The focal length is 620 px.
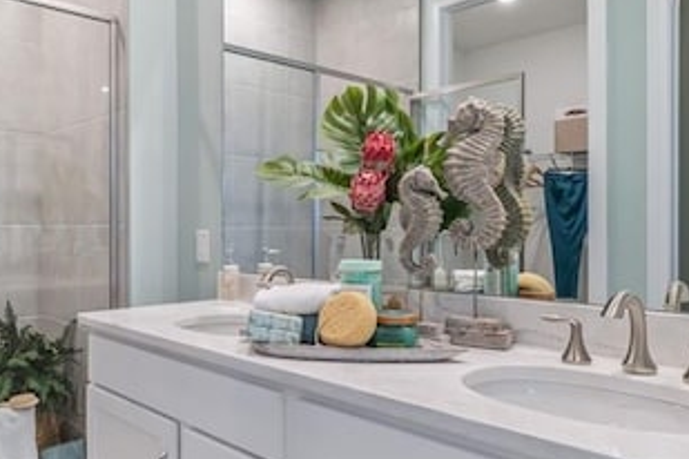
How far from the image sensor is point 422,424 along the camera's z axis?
0.85m

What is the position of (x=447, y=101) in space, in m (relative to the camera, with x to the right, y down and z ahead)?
(0.22, -0.29, 1.43)

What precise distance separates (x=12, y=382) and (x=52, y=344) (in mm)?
176

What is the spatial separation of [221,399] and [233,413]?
0.04 metres

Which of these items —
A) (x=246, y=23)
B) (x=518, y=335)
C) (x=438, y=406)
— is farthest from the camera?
(x=246, y=23)

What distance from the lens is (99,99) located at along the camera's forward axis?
6.92 feet

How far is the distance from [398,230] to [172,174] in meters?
0.99

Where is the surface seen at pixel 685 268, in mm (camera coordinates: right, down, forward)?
(565, 67, 1130)

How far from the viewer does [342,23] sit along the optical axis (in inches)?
66.0

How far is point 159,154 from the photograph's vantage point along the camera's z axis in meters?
2.12

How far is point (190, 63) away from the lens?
2.10 m

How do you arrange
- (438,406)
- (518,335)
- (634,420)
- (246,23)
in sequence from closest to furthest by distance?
1. (438,406)
2. (634,420)
3. (518,335)
4. (246,23)

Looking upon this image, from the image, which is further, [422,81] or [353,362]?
[422,81]

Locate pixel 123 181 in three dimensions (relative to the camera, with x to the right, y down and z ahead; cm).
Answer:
(-76, -16, 206)

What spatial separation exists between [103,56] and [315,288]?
1.36 metres

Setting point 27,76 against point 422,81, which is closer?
point 422,81

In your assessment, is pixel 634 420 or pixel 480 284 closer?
pixel 634 420

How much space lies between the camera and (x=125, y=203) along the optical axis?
6.72 ft

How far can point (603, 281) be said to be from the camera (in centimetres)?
122

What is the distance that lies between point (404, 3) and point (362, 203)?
0.51 meters

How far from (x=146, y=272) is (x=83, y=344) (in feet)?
1.09

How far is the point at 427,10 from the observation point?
1488 mm

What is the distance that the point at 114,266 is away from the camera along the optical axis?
2077 mm
